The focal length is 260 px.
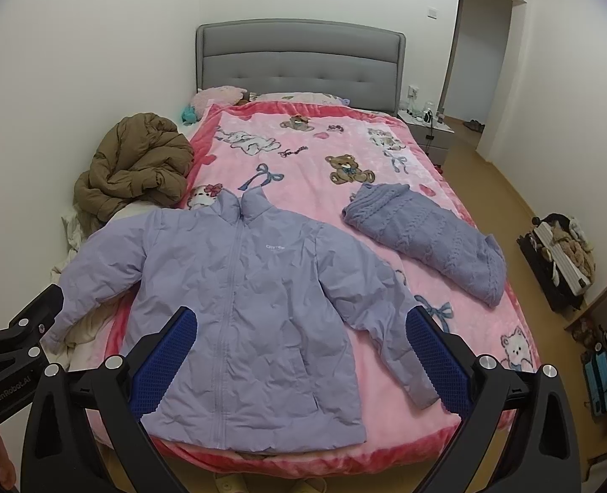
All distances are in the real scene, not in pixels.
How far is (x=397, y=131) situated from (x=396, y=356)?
1376 millimetres

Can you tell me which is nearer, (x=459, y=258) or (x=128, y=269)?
(x=128, y=269)

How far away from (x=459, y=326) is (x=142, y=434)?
0.70 m

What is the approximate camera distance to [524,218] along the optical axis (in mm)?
1742

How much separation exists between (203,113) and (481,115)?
4192 mm

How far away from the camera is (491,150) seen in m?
2.23

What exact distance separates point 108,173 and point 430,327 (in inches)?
36.53

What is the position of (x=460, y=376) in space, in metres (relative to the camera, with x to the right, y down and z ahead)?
(0.051, 0.043, 0.066)

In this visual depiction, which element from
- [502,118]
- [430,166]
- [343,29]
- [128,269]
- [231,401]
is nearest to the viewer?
[231,401]

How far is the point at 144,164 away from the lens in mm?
734

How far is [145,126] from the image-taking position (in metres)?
0.76

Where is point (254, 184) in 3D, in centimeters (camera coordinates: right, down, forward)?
(-17.8, -22.5, 91.3)

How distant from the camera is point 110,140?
67.7 centimetres

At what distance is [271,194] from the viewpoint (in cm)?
87.8

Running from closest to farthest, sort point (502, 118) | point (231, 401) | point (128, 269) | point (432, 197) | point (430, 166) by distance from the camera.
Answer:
1. point (231, 401)
2. point (128, 269)
3. point (432, 197)
4. point (430, 166)
5. point (502, 118)

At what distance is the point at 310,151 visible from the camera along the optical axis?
3.658ft

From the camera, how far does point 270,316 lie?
532 millimetres

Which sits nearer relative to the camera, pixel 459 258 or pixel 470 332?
pixel 470 332

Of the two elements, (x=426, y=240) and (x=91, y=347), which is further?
(x=426, y=240)

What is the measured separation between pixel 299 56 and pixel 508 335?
1.99 meters

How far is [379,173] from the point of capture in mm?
1026

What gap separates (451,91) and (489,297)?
3.91m

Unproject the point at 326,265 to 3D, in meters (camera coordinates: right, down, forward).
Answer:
(0.053, 0.043, 0.609)
